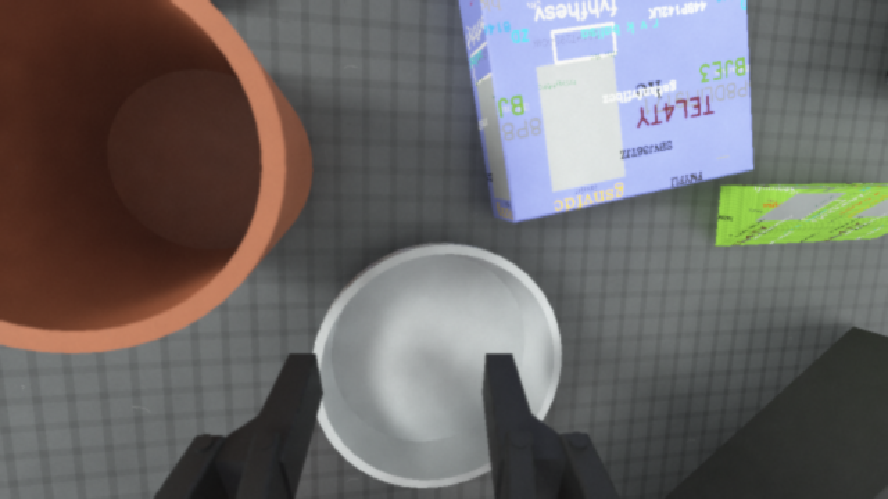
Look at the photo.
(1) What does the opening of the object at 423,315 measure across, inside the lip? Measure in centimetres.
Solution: 9
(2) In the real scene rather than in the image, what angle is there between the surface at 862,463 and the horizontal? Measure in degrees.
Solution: 90
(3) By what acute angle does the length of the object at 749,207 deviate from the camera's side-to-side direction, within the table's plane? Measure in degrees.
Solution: 0
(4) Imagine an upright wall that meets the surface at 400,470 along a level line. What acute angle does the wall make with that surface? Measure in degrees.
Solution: 6
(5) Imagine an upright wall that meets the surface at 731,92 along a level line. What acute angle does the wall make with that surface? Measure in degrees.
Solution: 90
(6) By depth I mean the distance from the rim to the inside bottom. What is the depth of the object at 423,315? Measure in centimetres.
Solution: 2
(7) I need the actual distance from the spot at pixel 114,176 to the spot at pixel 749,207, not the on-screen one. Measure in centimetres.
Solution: 26
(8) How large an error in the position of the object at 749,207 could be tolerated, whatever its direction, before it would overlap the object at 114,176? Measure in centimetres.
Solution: 19
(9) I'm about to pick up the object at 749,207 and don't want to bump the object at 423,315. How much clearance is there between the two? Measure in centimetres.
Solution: 10
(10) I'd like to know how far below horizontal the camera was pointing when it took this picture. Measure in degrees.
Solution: 74
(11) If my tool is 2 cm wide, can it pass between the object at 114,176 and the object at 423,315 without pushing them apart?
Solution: yes
